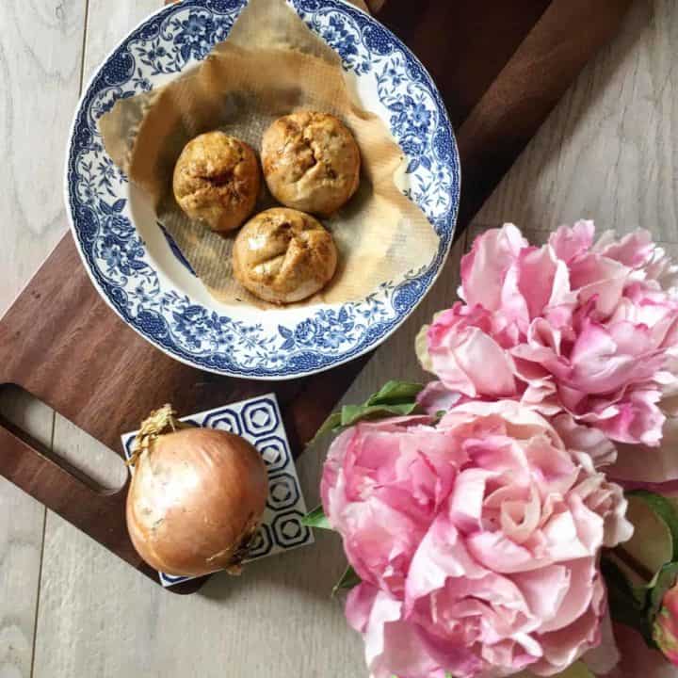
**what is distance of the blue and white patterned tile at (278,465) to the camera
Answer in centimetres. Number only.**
79.4

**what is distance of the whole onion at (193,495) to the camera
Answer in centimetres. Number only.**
71.8

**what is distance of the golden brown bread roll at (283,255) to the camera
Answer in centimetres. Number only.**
77.3

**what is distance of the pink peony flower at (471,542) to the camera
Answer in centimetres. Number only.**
51.9

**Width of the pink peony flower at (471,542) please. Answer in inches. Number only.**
5.4

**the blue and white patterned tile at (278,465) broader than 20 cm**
No.

